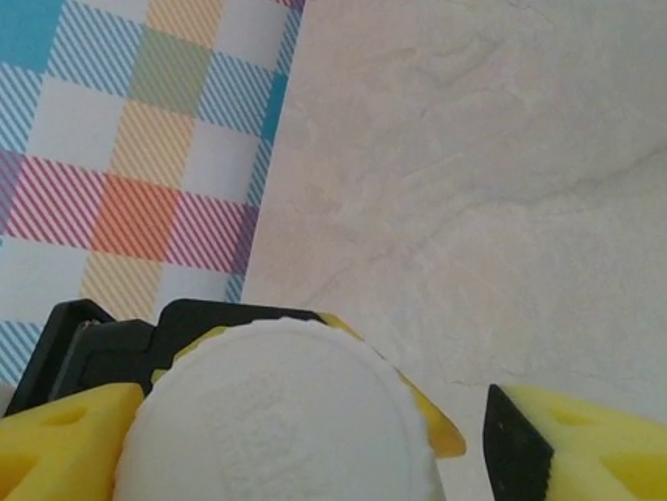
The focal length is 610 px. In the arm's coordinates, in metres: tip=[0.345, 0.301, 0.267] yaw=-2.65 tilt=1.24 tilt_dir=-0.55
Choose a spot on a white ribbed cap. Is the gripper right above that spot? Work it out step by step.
White ribbed cap: pixel (279, 442)
Going straight down, the gripper lands at: (318, 414)
Offset right in the image ≈ 0.008 m, after correcting for the viewing angle (in raw pixels, the point is left of the landing spot)
Offset up in the image ≈ -0.006 m
Image right, in the arm's axes = (cos(yaw), sin(yaw)) = (cos(-2.65), sin(-2.65)) = (-0.882, -0.472)
Image up, in the arm's axes = (-sin(yaw), cos(yaw)) = (0.472, -0.882)
Move = offset right · image right + offset up · image up = 0.008 · (-0.882, -0.472) + (-0.006) · (0.472, -0.882) = (-0.010, 0.002) m
New position = tip + move = (0.345, 0.301) + (-0.010, 0.002) = (0.335, 0.303) m
Distance to move = √((-0.010)² + 0.002²) = 0.010 m
Lined up (within 0.02 m)? 0.010 < 0.02, so yes
